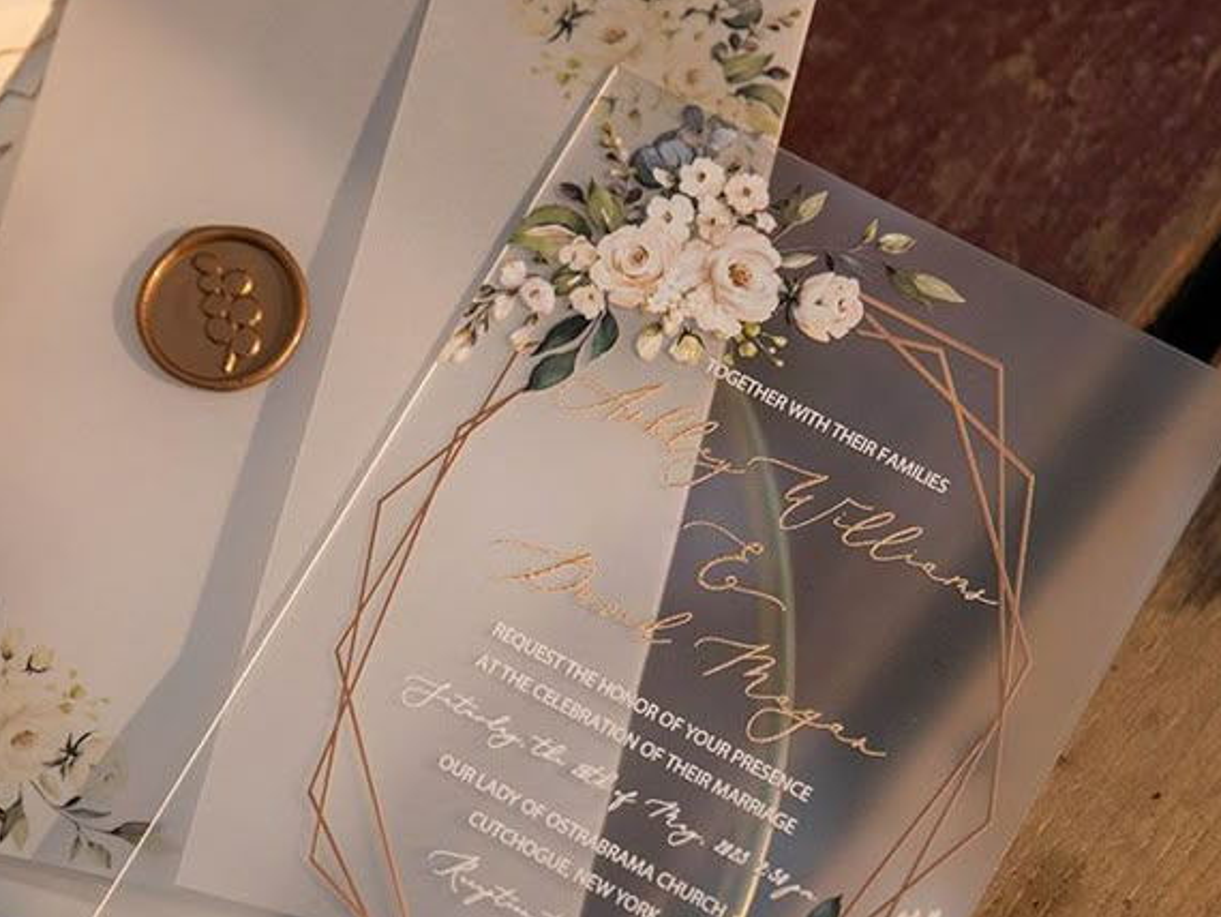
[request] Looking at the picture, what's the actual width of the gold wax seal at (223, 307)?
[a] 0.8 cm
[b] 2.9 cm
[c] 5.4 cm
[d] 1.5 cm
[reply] b
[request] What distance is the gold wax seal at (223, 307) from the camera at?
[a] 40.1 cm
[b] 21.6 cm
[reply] a
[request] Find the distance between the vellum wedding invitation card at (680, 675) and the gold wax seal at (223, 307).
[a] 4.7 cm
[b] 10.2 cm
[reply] b
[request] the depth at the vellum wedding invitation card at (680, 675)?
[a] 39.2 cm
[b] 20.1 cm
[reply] a
